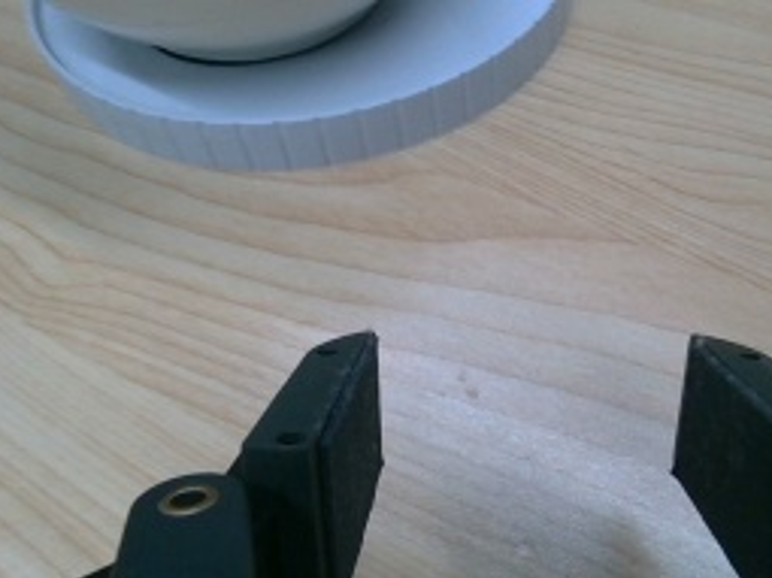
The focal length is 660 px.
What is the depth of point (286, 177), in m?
0.174
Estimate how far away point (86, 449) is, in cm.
13.6
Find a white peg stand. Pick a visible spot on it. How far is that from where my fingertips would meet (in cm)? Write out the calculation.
Where the fingertips would meet: at (529, 401), depth ≈ 11.2 cm
White peg stand: at (337, 104), depth ≈ 16.7 cm
Forward = object depth − fingertip depth = 16.7 − 11.2 = 5.5 cm
Right of the fingertips ≈ -4.4 cm
Down from the fingertips ≈ -7.2 cm
Straight-line distance = √(forward² + right² + down²) = √(5.5² + (-4.4)² + (-7.2)²) = 10.1 cm
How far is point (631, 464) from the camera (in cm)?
13.0
